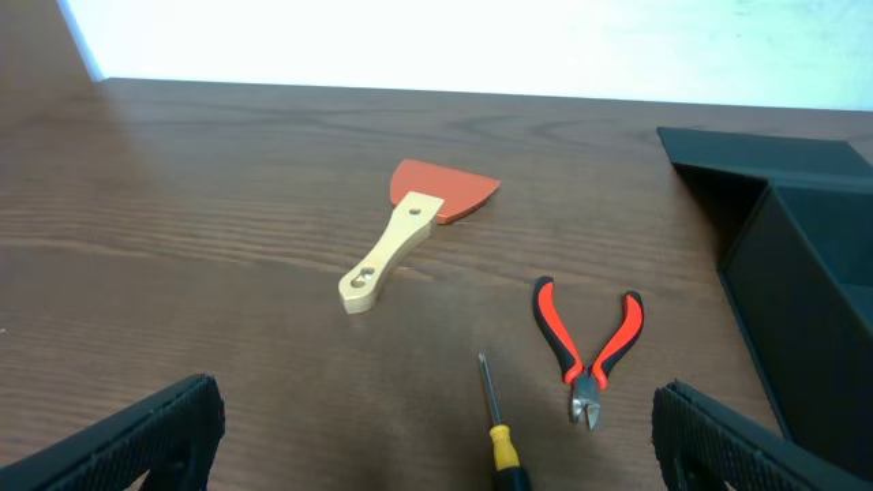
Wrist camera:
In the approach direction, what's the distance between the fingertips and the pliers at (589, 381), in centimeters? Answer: 12.3 centimeters
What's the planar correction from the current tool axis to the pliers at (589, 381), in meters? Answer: right: 0.087 meters, then down: 0.108 meters
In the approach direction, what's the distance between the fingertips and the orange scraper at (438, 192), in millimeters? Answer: 297 millimeters
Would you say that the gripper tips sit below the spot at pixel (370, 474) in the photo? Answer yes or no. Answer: no
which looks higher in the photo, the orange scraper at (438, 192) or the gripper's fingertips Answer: the orange scraper at (438, 192)
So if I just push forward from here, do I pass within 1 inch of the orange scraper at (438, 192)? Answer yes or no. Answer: no
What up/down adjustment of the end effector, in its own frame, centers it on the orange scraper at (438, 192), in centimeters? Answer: down: 5.6 centimeters
